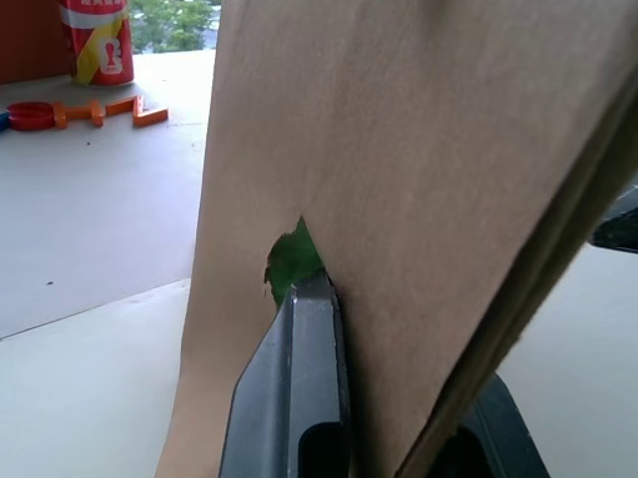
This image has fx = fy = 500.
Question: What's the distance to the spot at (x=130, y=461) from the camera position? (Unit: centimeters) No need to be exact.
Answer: around 14 cm

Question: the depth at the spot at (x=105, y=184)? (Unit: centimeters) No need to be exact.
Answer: around 30 cm

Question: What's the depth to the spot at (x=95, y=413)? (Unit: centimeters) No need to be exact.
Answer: around 16 cm

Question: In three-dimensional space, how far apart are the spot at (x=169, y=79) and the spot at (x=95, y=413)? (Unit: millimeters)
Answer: around 398 mm

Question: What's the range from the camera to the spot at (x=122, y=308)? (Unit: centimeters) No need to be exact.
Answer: around 20 cm

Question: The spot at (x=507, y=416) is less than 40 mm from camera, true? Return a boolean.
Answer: false

